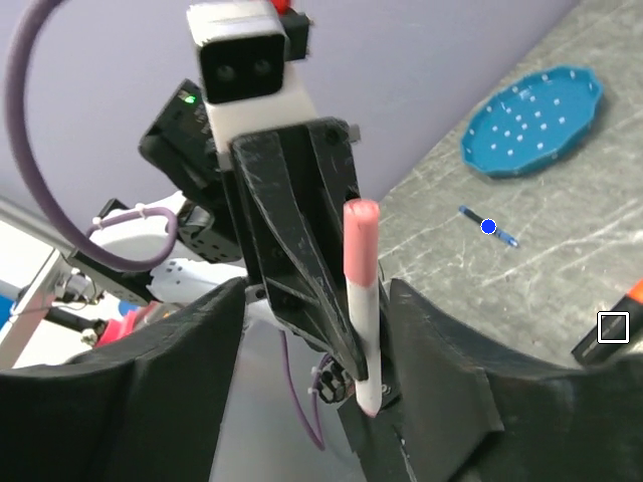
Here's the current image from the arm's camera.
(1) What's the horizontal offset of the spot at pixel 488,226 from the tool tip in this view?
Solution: 0.215 metres to the right
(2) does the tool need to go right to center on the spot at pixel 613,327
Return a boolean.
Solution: True
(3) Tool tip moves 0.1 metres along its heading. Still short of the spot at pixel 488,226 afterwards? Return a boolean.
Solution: True
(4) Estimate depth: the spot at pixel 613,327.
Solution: 0.346 metres
